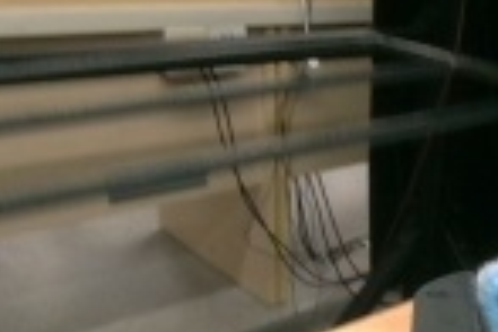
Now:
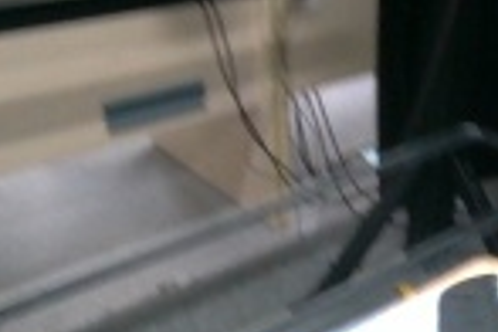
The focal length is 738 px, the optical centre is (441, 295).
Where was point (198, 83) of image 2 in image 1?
[203, 165]
